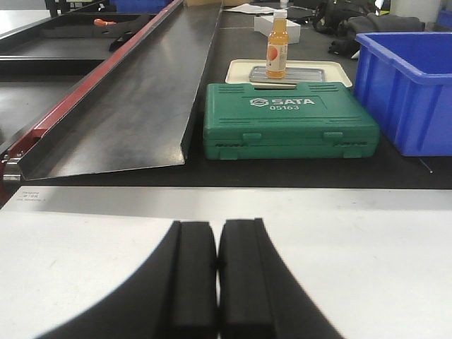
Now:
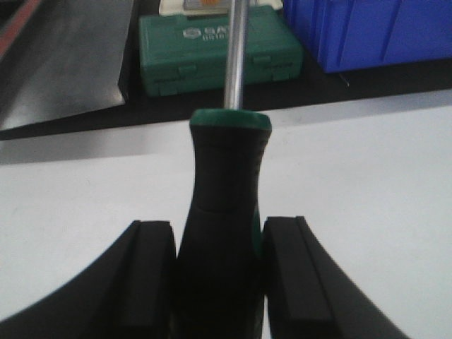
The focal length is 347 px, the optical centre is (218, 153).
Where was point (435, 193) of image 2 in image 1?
out of view
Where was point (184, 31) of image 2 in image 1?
[251, 99]
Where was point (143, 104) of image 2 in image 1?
[200, 166]
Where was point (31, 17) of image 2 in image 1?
[107, 75]
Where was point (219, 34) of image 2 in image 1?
[288, 105]
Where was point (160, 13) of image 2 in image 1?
[227, 82]
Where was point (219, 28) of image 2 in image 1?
[288, 100]
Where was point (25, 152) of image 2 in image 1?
[76, 202]
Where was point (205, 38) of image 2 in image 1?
[272, 108]
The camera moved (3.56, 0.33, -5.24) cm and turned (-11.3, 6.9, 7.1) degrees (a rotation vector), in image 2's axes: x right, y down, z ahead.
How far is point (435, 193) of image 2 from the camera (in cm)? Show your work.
Same point in image 1: out of view, so can't triangulate
Depth by eye ≈ 56.6 cm
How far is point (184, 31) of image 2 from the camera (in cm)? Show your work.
Same point in image 1: (251, 99)
Lens distortion: small
Corrected for the turn = (251, 99) rotated by (11.3, -6.9, -7.1) degrees = (198, 25)
Disparity in x = 198 − 184 = 14 px
Pixels from centre = 198 − 218 = -20 px
Depth = (focal length × move right − pixels from centre × move ahead) / disparity = (347 × 3.56 − (-20) × (-5.24)) / 14 = (1235.32 − 104.8) / 14 = 1130.52 / 14 = 80.8 cm
